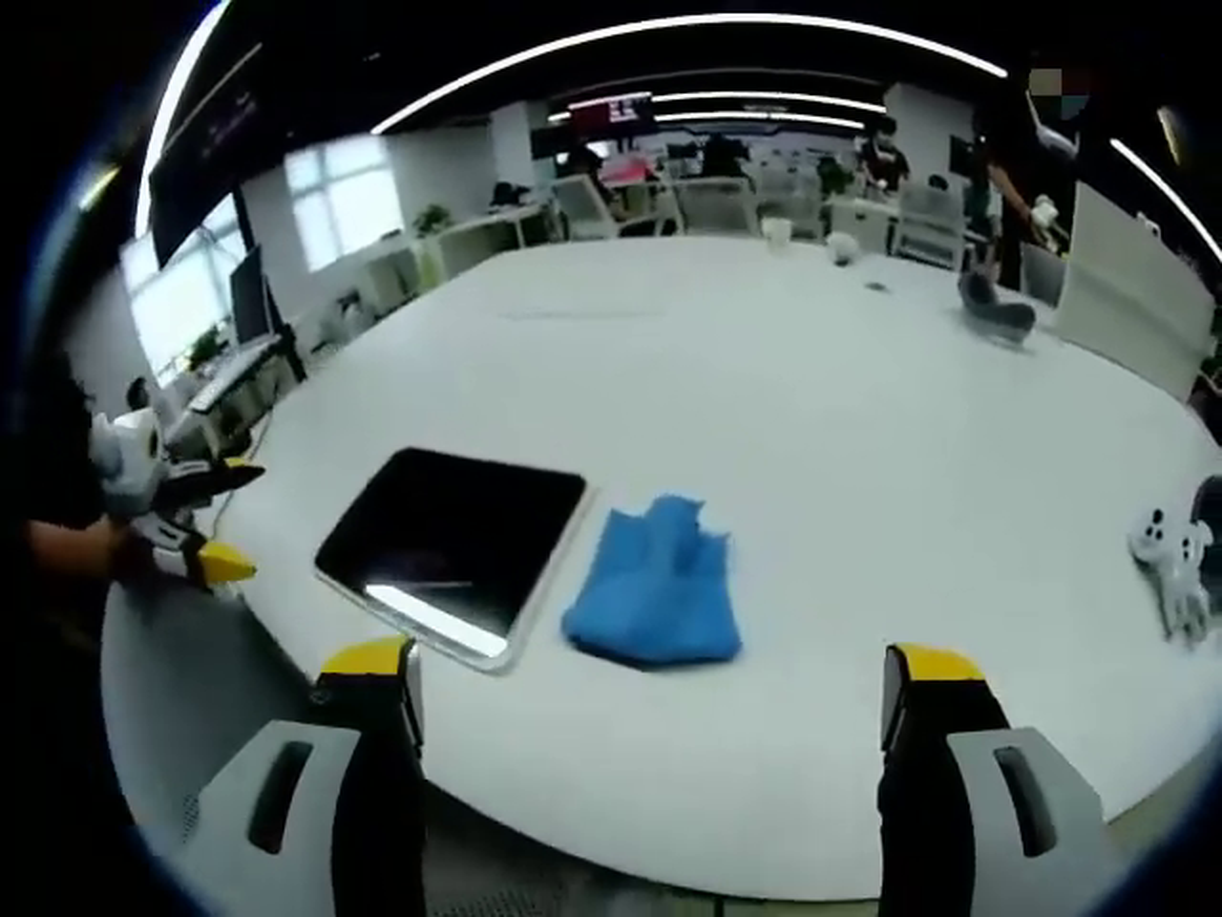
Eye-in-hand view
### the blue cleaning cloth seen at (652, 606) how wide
The blue cleaning cloth seen at (652, 606): about 3.3in.

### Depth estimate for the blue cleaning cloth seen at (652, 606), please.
Its depth is about 8.2in.

